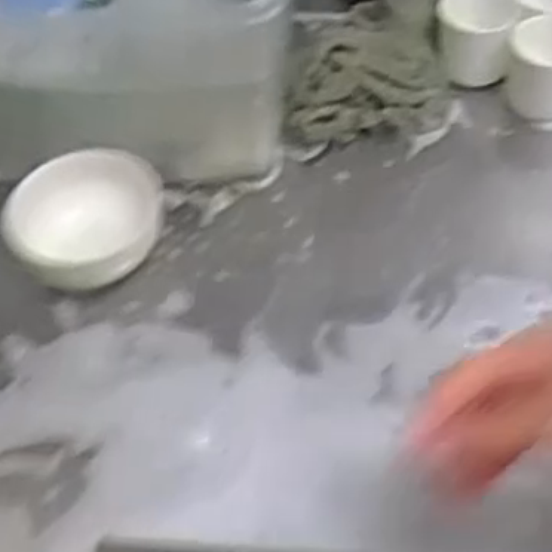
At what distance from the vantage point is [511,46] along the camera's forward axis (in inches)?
32.28

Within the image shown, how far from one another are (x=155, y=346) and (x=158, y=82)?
0.190m

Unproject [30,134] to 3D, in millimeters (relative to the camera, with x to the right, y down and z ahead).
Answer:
(-189, -110, 764)

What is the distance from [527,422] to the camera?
476mm

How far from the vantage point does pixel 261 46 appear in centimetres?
71.2

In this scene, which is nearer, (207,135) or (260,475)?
(260,475)

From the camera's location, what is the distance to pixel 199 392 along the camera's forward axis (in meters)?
0.679

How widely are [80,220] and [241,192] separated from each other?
5.04 inches

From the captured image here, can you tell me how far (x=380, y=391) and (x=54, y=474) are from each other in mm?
221

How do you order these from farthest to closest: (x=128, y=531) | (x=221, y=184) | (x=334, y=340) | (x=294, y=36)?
(x=294, y=36)
(x=221, y=184)
(x=334, y=340)
(x=128, y=531)

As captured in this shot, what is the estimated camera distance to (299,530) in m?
0.655

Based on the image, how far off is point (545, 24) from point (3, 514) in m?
0.572

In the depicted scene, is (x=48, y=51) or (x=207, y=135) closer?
(x=48, y=51)

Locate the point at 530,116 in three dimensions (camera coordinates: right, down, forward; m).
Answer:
(0.215, -0.135, 0.806)

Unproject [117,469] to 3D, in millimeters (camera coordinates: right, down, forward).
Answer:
(-100, 123, 650)

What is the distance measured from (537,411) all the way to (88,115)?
0.418m

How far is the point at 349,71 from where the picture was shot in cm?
81.4

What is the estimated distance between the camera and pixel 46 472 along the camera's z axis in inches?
25.91

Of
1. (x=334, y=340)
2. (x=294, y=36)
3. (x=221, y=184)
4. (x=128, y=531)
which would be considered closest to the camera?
(x=128, y=531)

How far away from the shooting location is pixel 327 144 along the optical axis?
0.820m

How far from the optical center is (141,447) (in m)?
0.654

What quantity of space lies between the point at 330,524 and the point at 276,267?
0.647ft

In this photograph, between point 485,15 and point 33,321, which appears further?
point 485,15
